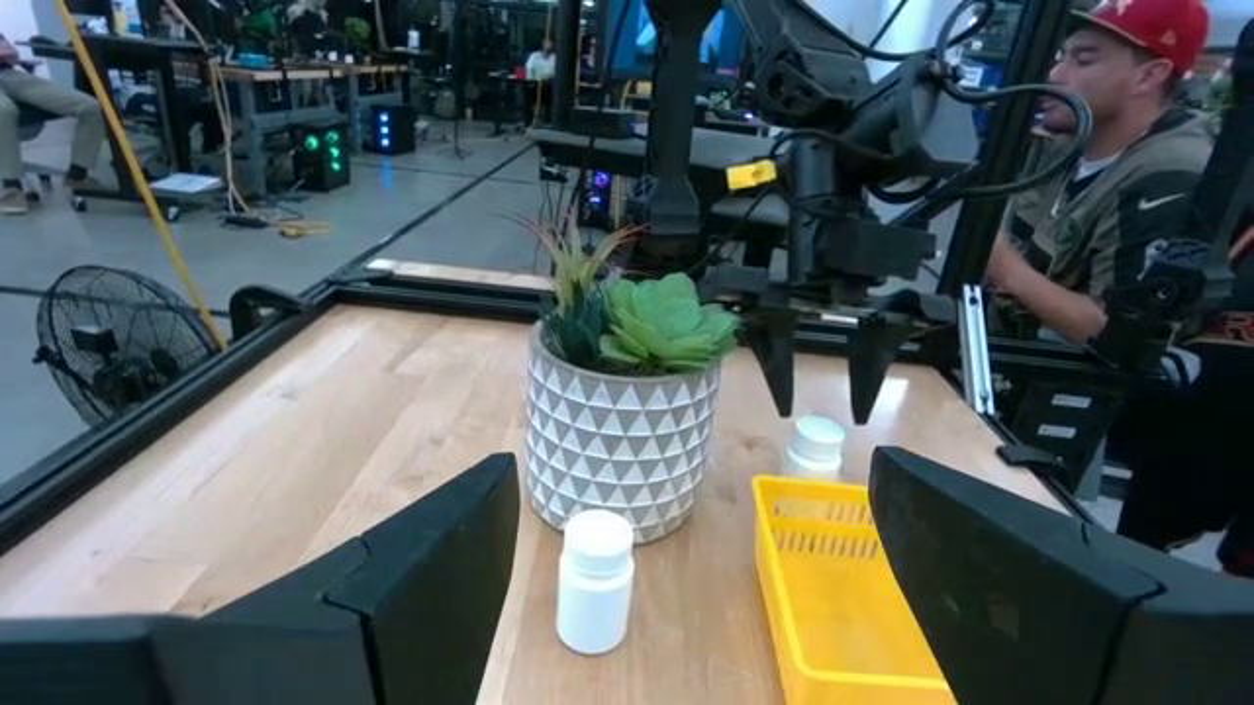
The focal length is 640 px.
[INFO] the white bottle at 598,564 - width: 0.038 m
